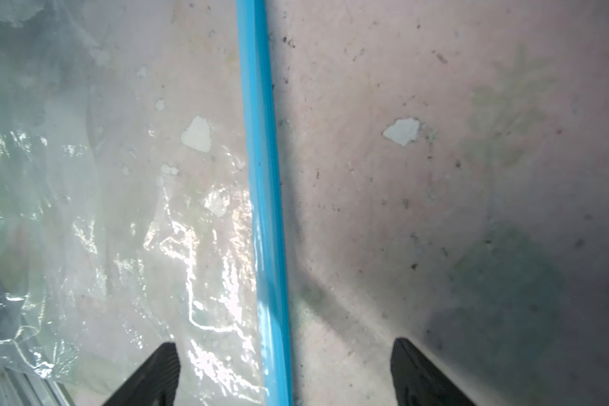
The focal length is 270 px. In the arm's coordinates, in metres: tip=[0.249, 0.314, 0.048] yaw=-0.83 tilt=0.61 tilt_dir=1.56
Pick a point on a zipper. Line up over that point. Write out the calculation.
Zipper: pixel (261, 159)
Going straight down, the gripper lands at: (310, 313)
Gap right in the picture: about -0.019 m
Gap up in the picture: about 0.066 m
Picture right, in the arm's axes = (cos(yaw), sin(yaw)) = (cos(-0.83), sin(-0.83)) = (0.675, -0.738)
Picture up, in the arm's axes = (-sin(yaw), cos(yaw)) = (0.738, 0.675)
Move = gap right * picture right + gap up * picture up = -0.019 * (0.675, -0.738) + 0.066 * (0.738, 0.675) = (0.036, 0.059) m
New position = tip + move = (0.249, 0.314) + (0.036, 0.059) = (0.285, 0.373) m
Length of the move = sqrt(0.036^2 + 0.059^2) = 0.069 m
Lined up before the move (within 0.02 m)? 0.069 >= 0.02, so no
